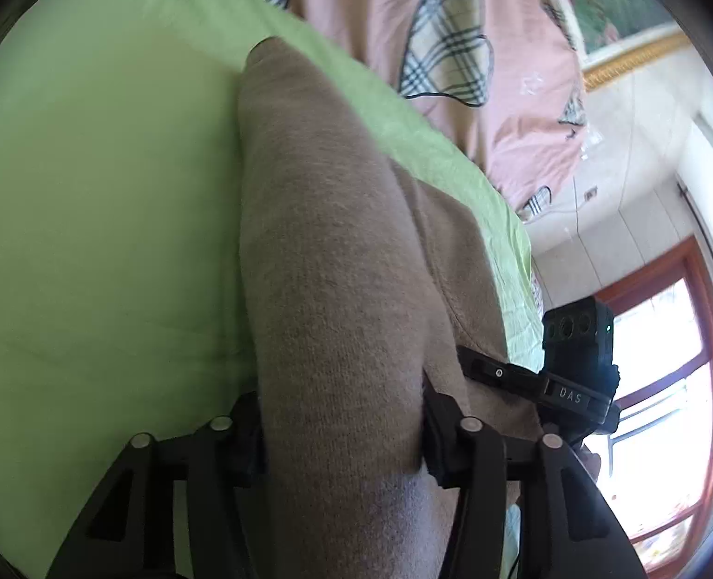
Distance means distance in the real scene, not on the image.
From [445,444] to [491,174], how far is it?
1.896ft

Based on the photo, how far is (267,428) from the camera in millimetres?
77

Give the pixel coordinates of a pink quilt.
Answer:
(515,100)

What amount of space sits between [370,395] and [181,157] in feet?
0.40

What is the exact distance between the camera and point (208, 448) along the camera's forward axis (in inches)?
2.46

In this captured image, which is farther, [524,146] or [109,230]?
[524,146]

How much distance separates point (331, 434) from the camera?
0.07m

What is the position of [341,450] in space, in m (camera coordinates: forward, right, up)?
(0.069, -0.004, -0.043)

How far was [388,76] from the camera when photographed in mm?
284

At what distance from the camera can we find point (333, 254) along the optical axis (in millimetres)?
89

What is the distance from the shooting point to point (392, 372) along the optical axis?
83 millimetres

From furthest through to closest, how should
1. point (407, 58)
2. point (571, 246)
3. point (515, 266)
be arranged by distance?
point (571, 246) > point (515, 266) > point (407, 58)

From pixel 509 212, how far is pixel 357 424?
2.184ft

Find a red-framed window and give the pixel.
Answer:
[669,355]

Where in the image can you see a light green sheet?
(97, 207)

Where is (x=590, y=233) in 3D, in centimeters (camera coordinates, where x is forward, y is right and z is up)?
(138.6, 152.0, 37.6)

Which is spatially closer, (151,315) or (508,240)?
(151,315)

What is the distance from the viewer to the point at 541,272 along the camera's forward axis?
1.63 metres

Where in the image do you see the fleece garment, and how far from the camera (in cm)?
(325, 244), 9.0 cm

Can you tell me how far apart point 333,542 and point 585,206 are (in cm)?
173.0

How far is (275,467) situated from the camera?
2.81 inches
